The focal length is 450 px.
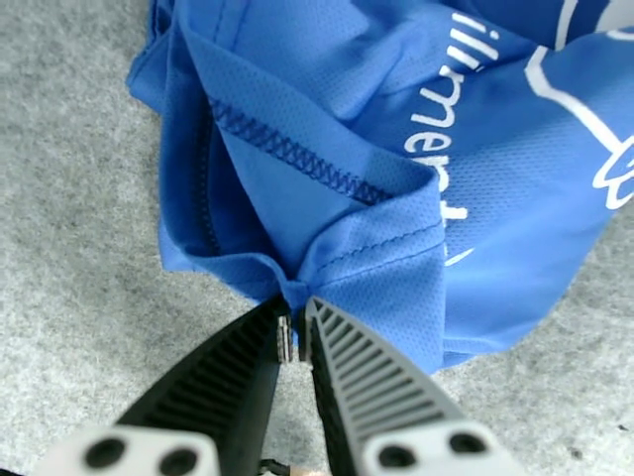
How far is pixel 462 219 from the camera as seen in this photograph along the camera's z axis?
0.489 feet

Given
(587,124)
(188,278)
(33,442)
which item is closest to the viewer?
(587,124)

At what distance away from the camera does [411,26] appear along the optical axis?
14.8 centimetres

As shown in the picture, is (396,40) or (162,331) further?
(162,331)

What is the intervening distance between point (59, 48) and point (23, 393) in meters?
0.171

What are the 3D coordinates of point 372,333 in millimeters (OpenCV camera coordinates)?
(13, 22, 106)

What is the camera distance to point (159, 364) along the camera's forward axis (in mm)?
219

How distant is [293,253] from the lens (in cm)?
13.6

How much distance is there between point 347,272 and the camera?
0.450 ft

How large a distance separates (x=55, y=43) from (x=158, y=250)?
0.085 m

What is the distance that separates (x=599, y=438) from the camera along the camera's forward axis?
23.4 cm

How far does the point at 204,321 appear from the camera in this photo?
0.683 ft

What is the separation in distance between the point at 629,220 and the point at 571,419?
0.109 metres

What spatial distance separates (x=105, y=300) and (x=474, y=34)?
186 millimetres

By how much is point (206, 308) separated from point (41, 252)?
2.94 inches

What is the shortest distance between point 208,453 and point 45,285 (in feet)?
0.551

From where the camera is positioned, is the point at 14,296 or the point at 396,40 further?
the point at 14,296

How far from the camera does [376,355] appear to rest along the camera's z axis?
0.098 m

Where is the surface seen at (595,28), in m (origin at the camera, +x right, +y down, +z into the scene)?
(0.097, -0.073, 0.155)

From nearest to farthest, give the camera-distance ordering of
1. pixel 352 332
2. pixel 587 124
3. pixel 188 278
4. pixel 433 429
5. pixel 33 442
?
1. pixel 433 429
2. pixel 352 332
3. pixel 587 124
4. pixel 188 278
5. pixel 33 442

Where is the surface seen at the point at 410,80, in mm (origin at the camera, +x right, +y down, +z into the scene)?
(33, -55, 156)

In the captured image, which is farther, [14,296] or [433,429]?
[14,296]

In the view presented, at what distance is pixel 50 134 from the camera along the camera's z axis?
0.571 feet
